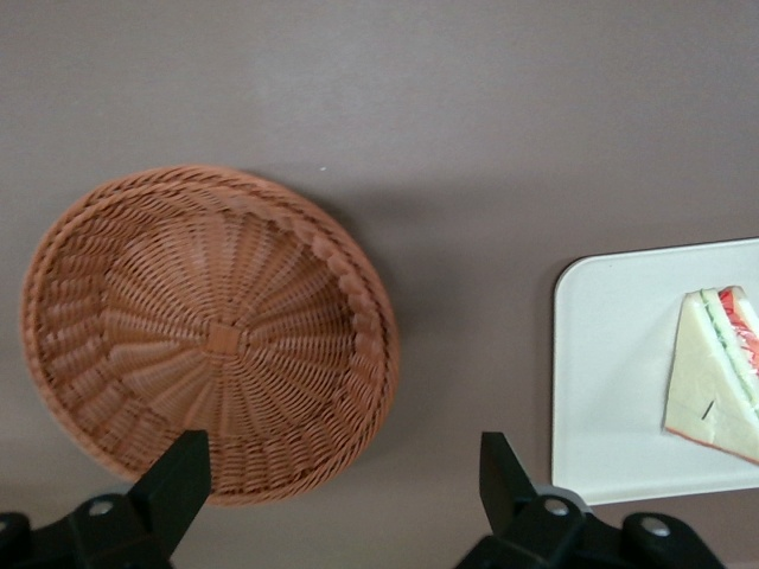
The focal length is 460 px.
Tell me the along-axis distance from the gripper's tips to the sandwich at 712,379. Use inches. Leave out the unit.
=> 8.4
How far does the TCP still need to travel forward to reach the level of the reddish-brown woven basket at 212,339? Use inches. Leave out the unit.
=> 9.2
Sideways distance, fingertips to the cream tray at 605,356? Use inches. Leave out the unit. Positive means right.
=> 8.7
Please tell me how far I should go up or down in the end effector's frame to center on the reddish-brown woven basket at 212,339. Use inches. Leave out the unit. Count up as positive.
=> -1.1
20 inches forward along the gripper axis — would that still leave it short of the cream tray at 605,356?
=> No.
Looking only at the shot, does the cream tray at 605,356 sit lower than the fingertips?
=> No.
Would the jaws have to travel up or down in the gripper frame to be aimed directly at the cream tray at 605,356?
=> down
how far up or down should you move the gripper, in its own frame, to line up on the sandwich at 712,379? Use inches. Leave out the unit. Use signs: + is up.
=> -2.3
